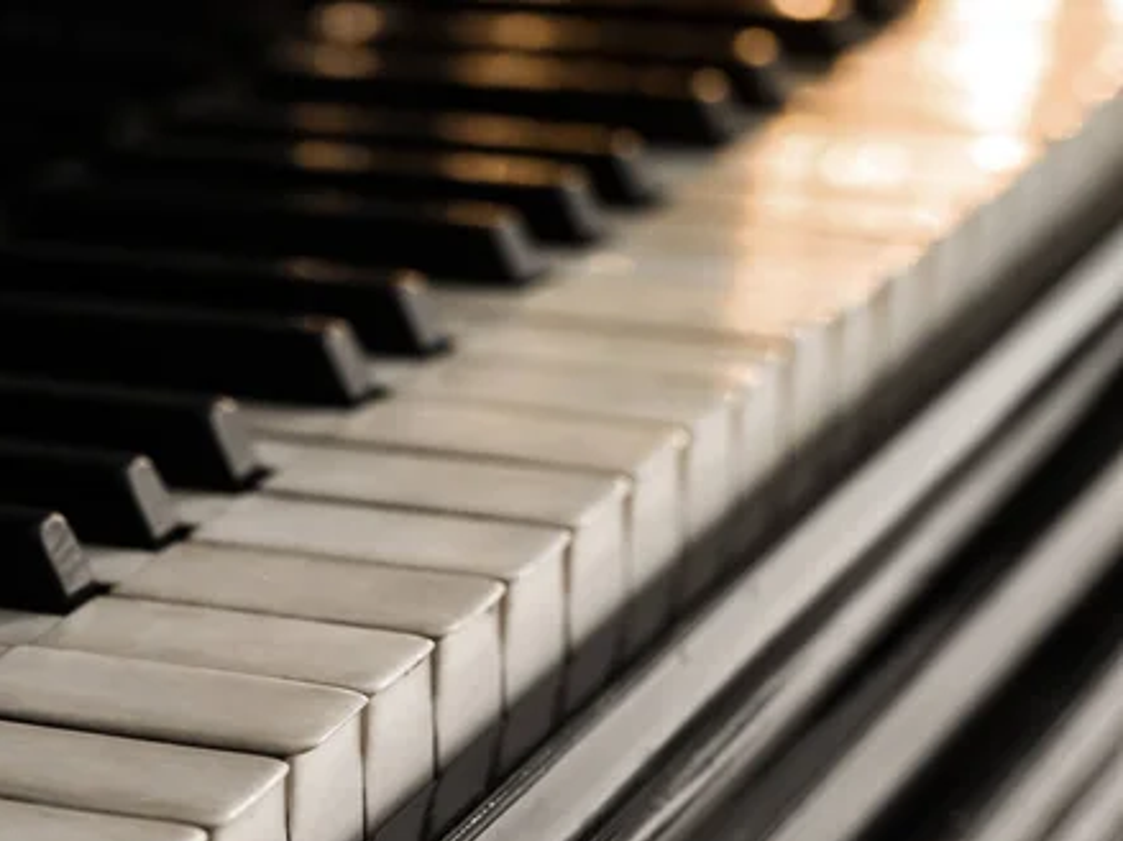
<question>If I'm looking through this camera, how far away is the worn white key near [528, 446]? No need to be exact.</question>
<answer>42 cm</answer>
